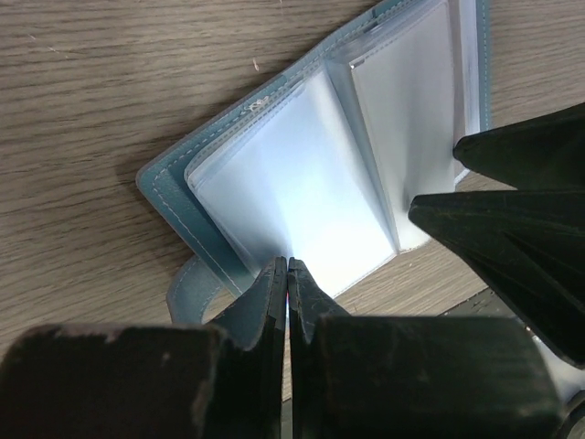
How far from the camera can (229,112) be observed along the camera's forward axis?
0.116m

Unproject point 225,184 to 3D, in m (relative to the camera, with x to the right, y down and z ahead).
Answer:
(-0.023, -0.012, 0.119)

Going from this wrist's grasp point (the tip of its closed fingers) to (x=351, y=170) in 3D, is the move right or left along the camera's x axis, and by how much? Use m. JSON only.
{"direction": "right", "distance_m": 0.027}

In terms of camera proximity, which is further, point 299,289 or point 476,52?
point 476,52

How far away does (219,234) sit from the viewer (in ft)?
0.429

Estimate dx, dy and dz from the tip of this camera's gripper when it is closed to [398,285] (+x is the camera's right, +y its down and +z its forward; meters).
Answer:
(0.066, 0.020, 0.062)

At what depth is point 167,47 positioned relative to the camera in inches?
4.10

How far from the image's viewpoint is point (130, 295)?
129mm

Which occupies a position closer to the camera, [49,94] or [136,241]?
[49,94]

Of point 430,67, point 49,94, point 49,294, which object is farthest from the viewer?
point 430,67

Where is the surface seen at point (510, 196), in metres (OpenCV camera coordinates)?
(0.073, -0.008, 0.119)

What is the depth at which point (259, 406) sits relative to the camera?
61 mm

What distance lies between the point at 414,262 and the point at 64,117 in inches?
7.21

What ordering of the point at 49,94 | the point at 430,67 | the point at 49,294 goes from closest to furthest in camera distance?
the point at 49,94 → the point at 49,294 → the point at 430,67

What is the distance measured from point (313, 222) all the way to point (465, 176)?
10.7 centimetres

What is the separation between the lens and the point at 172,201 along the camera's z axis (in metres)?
0.117

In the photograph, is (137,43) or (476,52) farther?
(476,52)

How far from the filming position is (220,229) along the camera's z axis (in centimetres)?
12.7

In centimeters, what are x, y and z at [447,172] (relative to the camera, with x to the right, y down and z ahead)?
(7.5, -2.4, 17.4)

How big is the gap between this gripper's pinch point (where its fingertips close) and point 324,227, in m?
0.023

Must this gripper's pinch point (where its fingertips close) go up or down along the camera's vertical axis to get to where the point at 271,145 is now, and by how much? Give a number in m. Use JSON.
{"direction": "up", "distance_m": 0.044}

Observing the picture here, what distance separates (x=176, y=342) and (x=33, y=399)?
1.2 cm

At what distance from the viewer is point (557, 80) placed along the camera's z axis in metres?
0.208

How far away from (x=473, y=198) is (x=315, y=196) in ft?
0.190

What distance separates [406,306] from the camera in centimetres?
22.5

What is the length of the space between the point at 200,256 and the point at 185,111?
5.1cm

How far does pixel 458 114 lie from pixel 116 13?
0.140 metres
